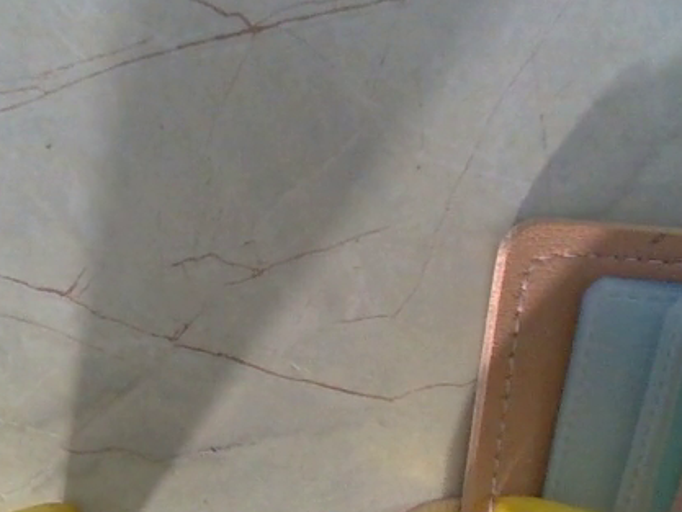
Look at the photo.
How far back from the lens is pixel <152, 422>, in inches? Approximately 3.3 inches
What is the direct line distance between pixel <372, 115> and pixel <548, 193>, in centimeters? Approximately 2.5 centimeters
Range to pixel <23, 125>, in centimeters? Approximately 7.3 centimeters
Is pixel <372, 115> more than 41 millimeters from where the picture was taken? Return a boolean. True
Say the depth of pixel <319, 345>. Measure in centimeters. Approximately 8.5 centimeters
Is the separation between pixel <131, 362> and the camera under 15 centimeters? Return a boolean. True
